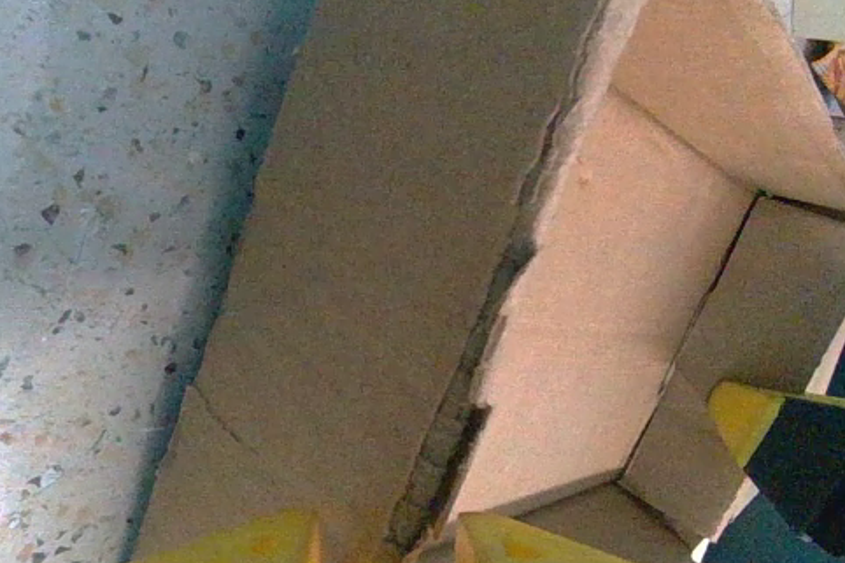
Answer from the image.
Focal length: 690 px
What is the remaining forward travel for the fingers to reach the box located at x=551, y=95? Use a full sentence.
Counting only the direction the gripper points, the box located at x=551, y=95 is ahead of the jaw tips by 0.016 m.
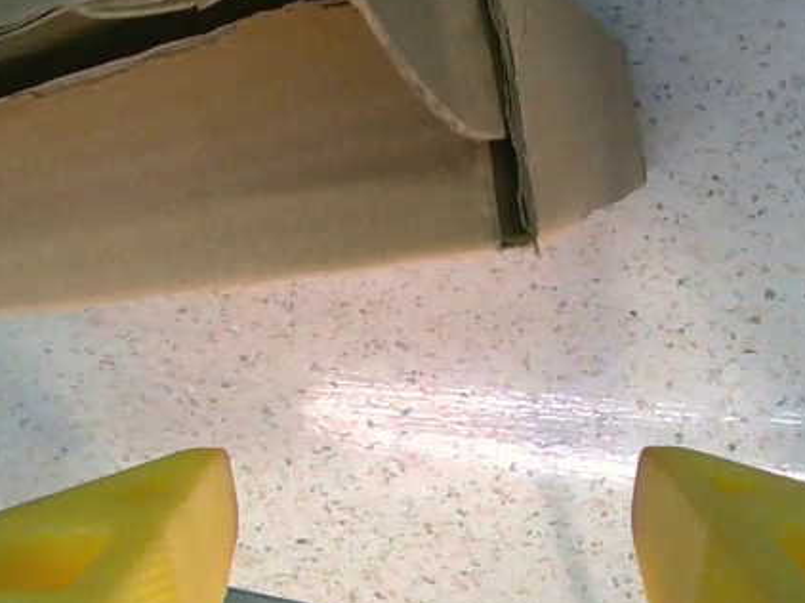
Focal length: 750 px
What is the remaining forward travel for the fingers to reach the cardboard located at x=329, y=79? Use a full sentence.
Counting only the direction the gripper points, the cardboard located at x=329, y=79 is ahead of the jaw tips by 0.045 m.
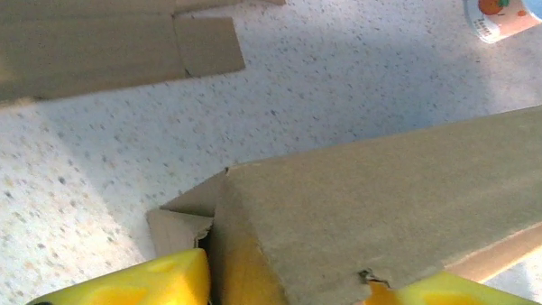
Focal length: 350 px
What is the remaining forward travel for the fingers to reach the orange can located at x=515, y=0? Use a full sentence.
Counting only the direction the gripper points, the orange can located at x=515, y=0 is ahead of the jaw tips by 0.333 m.
